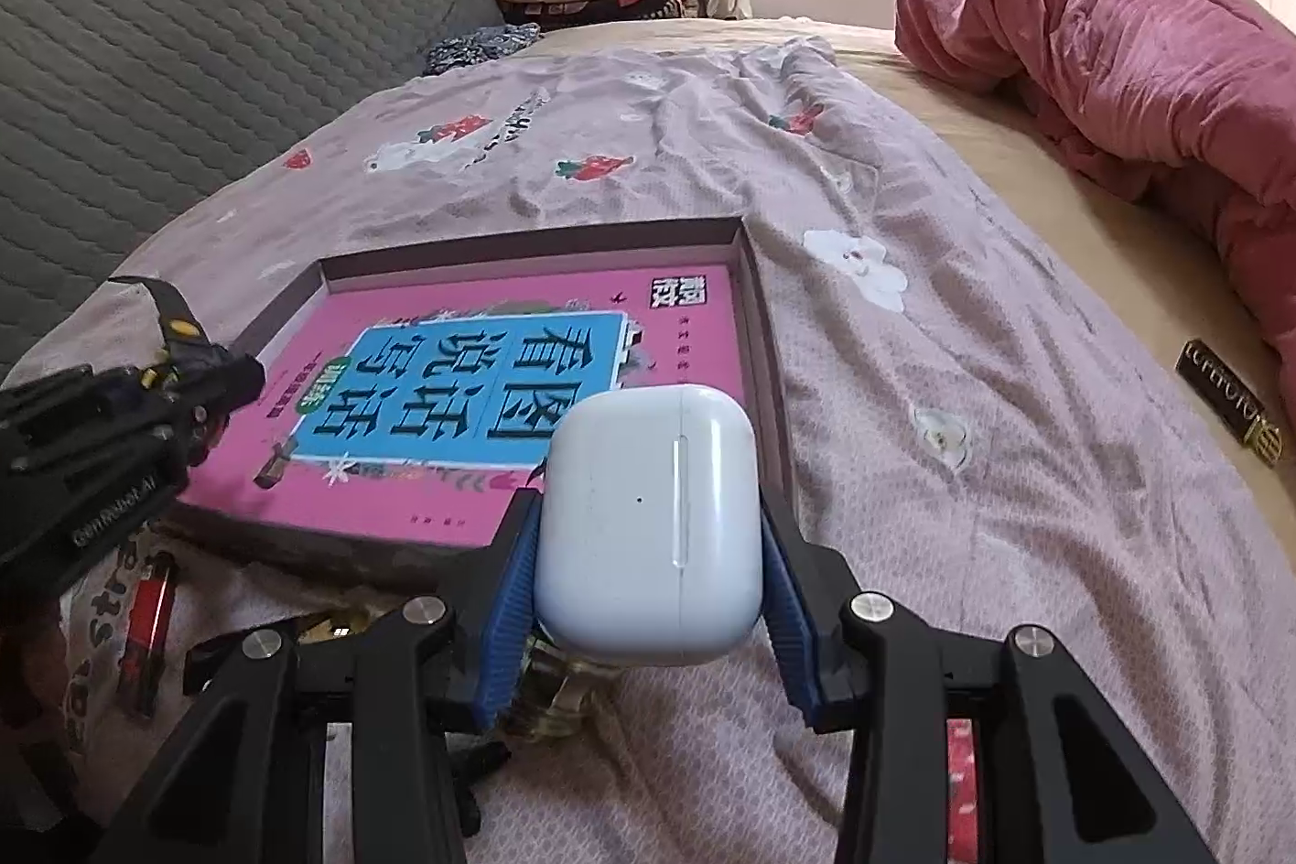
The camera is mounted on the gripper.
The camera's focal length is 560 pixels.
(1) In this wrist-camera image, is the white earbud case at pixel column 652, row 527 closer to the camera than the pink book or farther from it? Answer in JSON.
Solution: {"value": "closer"}
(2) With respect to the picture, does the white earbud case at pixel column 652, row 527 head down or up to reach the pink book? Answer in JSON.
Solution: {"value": "up"}
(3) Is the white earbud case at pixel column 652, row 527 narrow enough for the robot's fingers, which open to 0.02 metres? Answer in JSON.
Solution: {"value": false}
